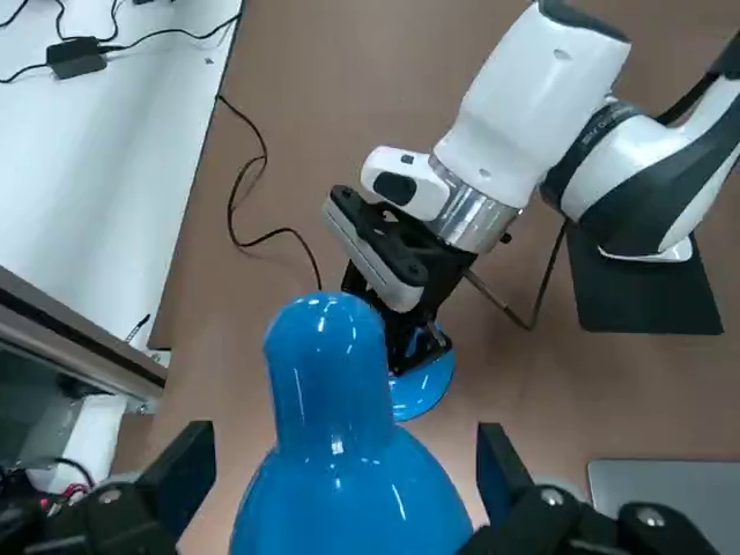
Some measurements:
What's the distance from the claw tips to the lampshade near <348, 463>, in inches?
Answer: 0.5
